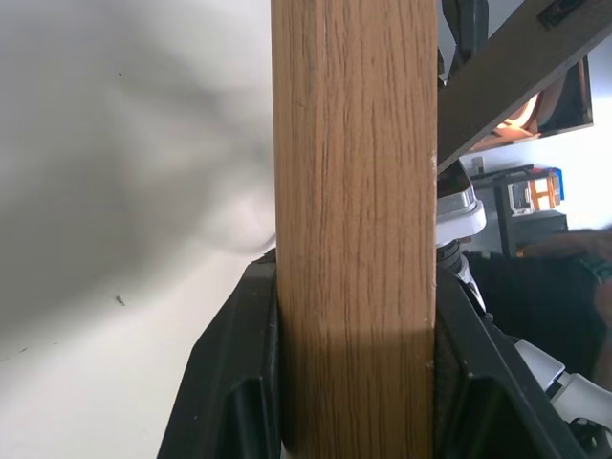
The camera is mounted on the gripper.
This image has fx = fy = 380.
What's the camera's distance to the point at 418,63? Approx. 66 mm
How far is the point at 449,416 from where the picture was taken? Approx. 61 mm
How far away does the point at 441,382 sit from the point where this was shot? Approx. 64 mm
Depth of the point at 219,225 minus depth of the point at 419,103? Approx. 160 mm
